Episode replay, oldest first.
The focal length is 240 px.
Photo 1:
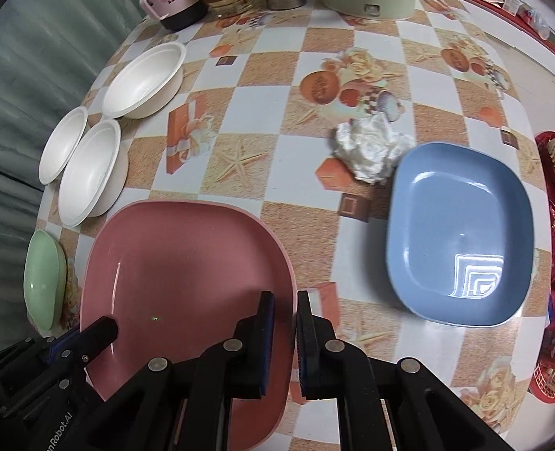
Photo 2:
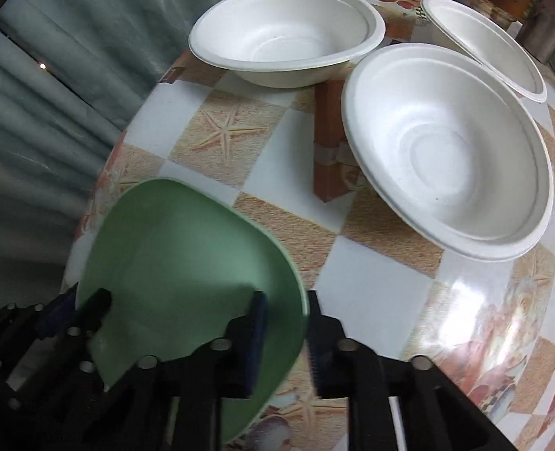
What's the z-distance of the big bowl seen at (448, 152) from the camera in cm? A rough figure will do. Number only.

13

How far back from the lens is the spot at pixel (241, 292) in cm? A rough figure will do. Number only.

13

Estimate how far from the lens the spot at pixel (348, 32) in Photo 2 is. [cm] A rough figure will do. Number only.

14

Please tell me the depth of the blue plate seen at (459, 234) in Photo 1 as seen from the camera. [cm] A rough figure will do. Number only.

16

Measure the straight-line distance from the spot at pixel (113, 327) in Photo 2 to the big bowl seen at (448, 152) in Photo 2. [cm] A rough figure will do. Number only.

26

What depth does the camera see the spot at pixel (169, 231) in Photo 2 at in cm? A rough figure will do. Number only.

13

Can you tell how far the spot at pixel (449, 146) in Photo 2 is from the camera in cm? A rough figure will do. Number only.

13

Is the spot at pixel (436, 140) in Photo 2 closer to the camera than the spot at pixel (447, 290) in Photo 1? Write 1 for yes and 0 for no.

1

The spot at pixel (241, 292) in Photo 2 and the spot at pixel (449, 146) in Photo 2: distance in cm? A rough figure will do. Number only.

16

